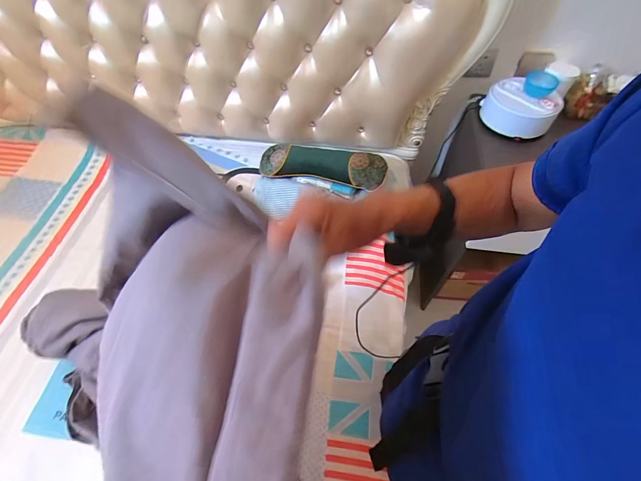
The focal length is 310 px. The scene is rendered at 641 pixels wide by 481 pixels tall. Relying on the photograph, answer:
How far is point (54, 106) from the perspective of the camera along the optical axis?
1.226 meters

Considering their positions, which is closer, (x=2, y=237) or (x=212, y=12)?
(x=212, y=12)

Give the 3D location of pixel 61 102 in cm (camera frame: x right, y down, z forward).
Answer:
(-100.9, -53.9, 121.0)

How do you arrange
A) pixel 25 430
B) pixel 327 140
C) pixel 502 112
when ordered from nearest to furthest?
1. pixel 25 430
2. pixel 502 112
3. pixel 327 140

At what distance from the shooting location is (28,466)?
0.729m

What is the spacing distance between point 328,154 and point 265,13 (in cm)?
44.0

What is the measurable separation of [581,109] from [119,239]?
1.360m

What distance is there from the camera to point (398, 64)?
1.004 m

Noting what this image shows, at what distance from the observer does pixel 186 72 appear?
1045mm

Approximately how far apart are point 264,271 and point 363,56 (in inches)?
39.57

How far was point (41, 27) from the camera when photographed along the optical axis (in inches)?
38.07

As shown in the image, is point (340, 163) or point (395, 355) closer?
point (395, 355)

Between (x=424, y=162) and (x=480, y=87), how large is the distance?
12.36 inches

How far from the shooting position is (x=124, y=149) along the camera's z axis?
12.01 inches

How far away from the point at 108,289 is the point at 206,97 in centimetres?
93.1

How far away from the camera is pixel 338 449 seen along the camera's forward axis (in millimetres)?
725

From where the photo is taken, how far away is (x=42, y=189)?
119.4 cm

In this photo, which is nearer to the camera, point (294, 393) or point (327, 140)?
point (294, 393)

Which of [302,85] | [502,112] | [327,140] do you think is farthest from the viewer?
[327,140]

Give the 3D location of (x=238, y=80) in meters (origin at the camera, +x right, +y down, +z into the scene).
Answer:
(-0.279, -0.543, 1.054)

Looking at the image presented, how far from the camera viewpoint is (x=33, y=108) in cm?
122.2

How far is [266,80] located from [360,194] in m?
0.500

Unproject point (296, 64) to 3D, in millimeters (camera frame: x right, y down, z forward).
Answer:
(-80, -584, 1032)
